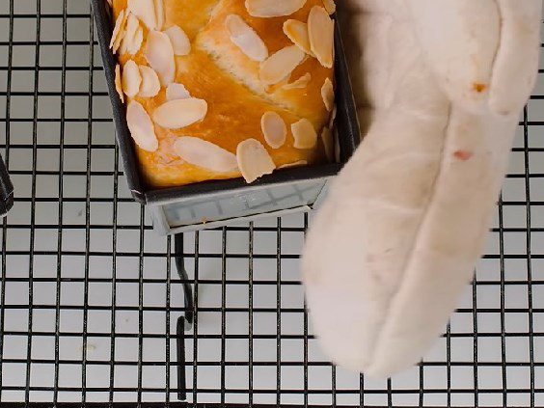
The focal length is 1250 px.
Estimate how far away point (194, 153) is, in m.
0.449
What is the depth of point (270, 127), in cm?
44.9
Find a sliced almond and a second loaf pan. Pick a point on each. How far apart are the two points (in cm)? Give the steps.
Sliced almond: at (204, 154), depth ≈ 44.8 cm
Second loaf pan: at (224, 191), depth ≈ 44.8 cm
Difference across the image ≈ 1.5 cm
Depth difference = 44.8 − 44.8 = 0.0 cm
Distance = √(difference across the image² + depth difference²) = √(1.5² + 0.0²) = 1.5 cm
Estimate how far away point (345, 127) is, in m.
0.457
